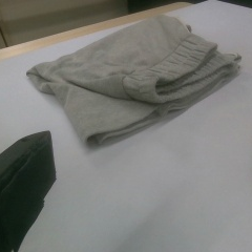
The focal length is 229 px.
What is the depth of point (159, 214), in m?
0.163
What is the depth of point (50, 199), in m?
0.173
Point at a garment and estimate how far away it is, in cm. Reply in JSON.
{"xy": [136, 79], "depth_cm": 22.7}
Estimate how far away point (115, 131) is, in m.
0.214
